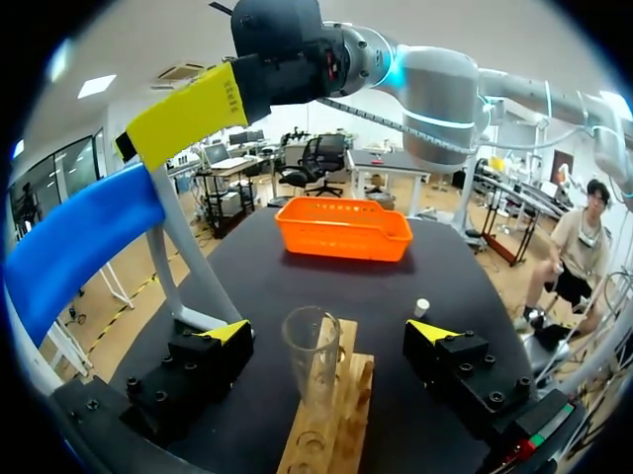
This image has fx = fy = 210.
Straight-line distance, point (429, 267) to point (343, 246), in cm? Answer in JSON.

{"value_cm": 20.4}

Find the depth of point (394, 197). In cm, please. Answer in JSON.

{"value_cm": 224.6}

Need depth of point (489, 156) from the camera. In cm, please. Answer in JSON.

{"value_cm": 387.1}

Looking from the camera, how much further away is point (429, 267) than point (395, 388), in cm? Answer in JSON.

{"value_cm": 22.2}

How far is point (394, 197) to point (298, 140), in cm? Answer in JSON.

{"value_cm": 275.7}

Which is nearer to the camera, would you say: point (168, 232) or point (298, 140)? Answer in JSON.

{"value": "point (168, 232)"}

Depth estimate for point (343, 246), please. In cm, please. Answer in JSON.

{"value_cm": 44.4}

